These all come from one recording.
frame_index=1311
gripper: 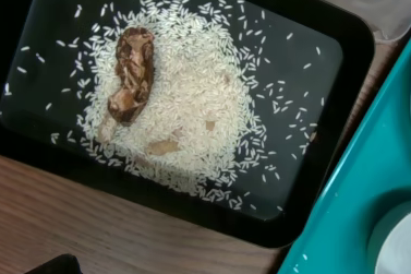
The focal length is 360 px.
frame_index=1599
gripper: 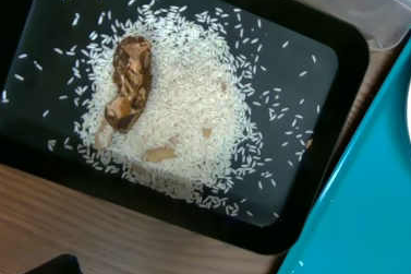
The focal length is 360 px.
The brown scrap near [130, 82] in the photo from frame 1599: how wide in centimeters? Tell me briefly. Roughly 2.8 cm.
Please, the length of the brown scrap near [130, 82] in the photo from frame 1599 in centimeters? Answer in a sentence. It comes to about 7.3 cm.
